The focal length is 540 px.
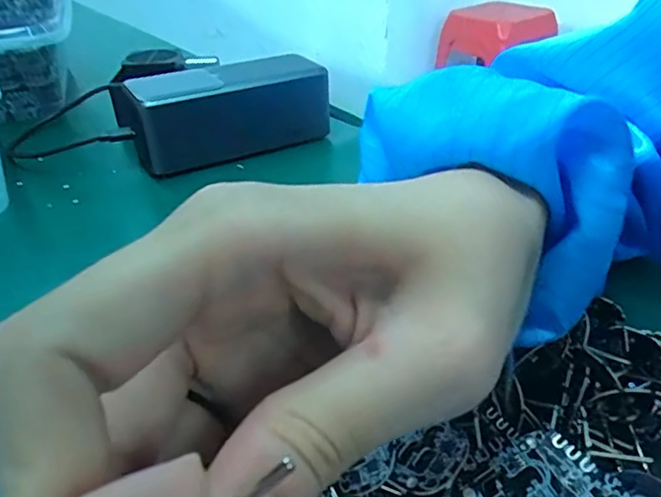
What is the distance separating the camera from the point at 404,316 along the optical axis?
0.326 ft

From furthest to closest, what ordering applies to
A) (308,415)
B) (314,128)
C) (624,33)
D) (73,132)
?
1. (73,132)
2. (314,128)
3. (624,33)
4. (308,415)

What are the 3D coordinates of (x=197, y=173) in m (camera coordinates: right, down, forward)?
(-0.087, -0.049, 0.353)

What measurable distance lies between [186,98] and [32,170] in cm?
11.9

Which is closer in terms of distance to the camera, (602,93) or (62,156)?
(602,93)

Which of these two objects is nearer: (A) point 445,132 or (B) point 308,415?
(B) point 308,415

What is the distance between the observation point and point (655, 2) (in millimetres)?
214

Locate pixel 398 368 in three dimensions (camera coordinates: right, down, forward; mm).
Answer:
(12, 21, 93)

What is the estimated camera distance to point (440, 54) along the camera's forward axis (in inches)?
82.37

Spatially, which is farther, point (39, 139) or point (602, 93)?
point (39, 139)

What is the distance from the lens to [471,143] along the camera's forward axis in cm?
14.0

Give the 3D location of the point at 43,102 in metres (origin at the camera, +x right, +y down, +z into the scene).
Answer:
(-0.237, -0.120, 0.446)

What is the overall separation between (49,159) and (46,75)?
12.9cm

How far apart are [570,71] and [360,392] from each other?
0.207 m

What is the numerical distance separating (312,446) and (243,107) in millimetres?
290

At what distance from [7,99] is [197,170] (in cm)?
19.7

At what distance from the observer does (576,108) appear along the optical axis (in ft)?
0.432

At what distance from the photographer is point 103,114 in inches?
16.69

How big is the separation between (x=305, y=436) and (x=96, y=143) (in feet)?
1.025

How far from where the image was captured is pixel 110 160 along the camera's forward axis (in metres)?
0.354

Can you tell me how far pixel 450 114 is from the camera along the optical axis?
14.6 centimetres

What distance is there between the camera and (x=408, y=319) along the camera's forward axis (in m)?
0.098

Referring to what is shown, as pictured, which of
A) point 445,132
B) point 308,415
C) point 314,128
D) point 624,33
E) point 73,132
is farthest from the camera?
point 73,132
